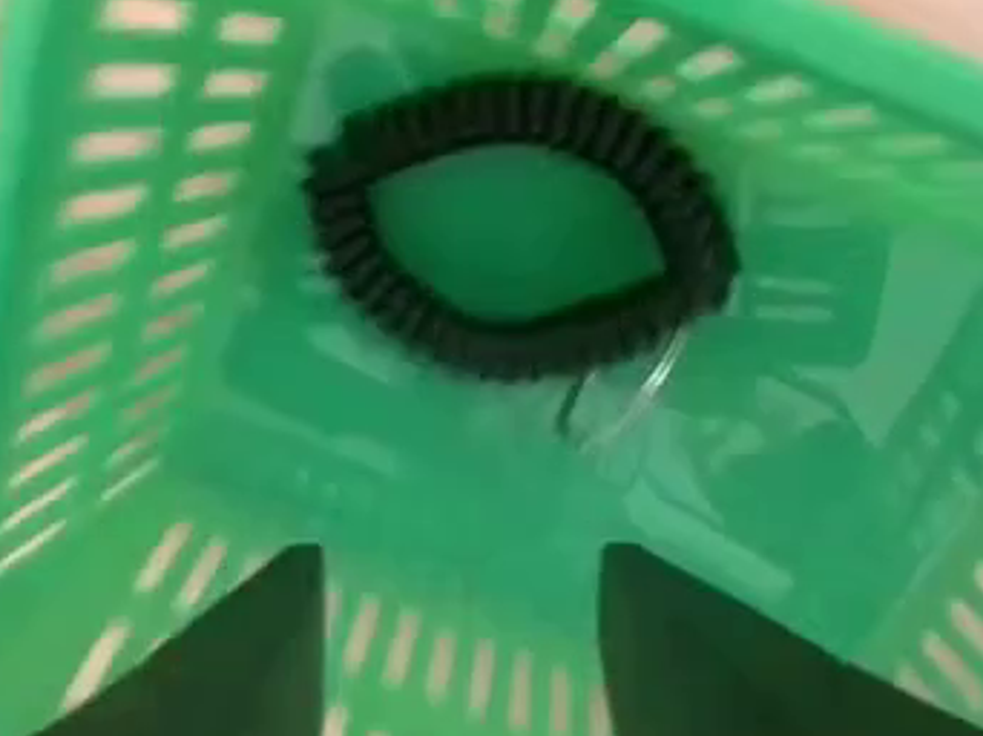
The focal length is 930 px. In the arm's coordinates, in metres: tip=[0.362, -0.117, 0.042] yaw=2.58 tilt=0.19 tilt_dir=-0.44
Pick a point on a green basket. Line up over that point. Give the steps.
Green basket: pixel (958, 449)
Spot straight below the gripper: (501, 431)
Gap right in the picture ≈ 0.070 m
Gap up in the picture ≈ 0.001 m
Picture right, in the arm's axes = (cos(yaw), sin(yaw)) = (cos(2.58), sin(2.58)) = (-0.846, 0.533)
Picture up, in the arm's axes = (-sin(yaw), cos(yaw)) = (-0.533, -0.846)
Move = gap right × picture right + gap up × picture up = 0.070 × (-0.846, 0.533) + 0.001 × (-0.533, -0.846) = (-0.060, 0.036) m
Goal = tip + move = (0.362, -0.117) + (-0.060, 0.036) = (0.302, -0.081) m
Distance to move = √((-0.060)² + 0.036²) = 0.070 m
Lined up before the move (within 0.02 m)? 0.070 ≥ 0.02, so no
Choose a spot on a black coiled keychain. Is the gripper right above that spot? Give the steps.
Black coiled keychain: pixel (507, 107)
Spot straight below the gripper: (501, 431)
Gap right in the picture ≈ -0.001 m
Gap up in the picture ≈ 0.050 m
Picture right, in the arm's axes = (cos(yaw), sin(yaw)) = (cos(2.58), sin(2.58)) = (-0.846, 0.533)
Picture up, in the arm's axes = (-sin(yaw), cos(yaw)) = (-0.533, -0.846)
Move = gap right × picture right + gap up × picture up = -0.001 × (-0.846, 0.533) + 0.050 × (-0.533, -0.846) = (-0.026, -0.043) m
Goal = tip + move = (0.362, -0.117) + (-0.026, -0.043) = (0.336, -0.160) m
Distance to move = √((-0.026)² + (-0.043)²) = 0.050 m
Lined up (within 0.02 m)? 0.050 ≥ 0.02, so no
